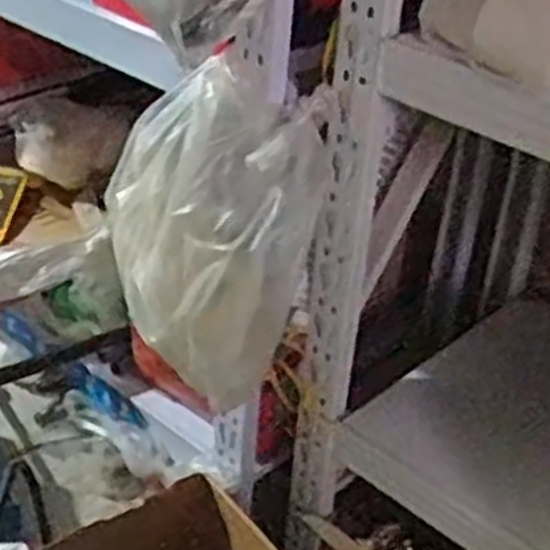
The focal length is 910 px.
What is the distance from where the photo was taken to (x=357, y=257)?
90.1cm

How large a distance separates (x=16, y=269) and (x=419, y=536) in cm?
61.3

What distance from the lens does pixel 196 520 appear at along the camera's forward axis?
109.6 cm

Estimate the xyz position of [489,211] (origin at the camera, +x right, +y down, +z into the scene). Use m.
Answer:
(0.299, -0.088, 1.260)

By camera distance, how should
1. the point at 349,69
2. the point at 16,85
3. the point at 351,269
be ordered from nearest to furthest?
the point at 349,69 → the point at 351,269 → the point at 16,85

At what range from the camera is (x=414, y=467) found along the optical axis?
0.983 m

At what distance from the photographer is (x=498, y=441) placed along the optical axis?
95.9cm

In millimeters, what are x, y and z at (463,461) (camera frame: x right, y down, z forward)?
(200, 199, 963)

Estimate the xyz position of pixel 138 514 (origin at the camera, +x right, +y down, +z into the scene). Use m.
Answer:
(-0.163, 0.289, 1.105)

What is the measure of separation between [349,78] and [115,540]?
2.064 feet

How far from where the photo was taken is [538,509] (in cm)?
90.0

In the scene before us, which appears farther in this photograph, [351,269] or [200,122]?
[351,269]

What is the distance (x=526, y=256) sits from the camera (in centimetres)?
125.9

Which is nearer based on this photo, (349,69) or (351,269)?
(349,69)

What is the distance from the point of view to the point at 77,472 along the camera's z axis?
4.241ft

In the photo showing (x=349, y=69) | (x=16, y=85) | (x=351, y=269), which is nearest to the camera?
(x=349, y=69)

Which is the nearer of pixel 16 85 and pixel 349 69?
pixel 349 69

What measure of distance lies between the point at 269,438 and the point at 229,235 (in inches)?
13.45

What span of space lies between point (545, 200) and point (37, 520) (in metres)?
0.756

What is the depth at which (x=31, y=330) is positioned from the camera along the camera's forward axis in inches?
53.49

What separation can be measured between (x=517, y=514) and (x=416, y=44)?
47.4cm

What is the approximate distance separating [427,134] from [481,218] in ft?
1.221

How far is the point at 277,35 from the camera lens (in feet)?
2.625
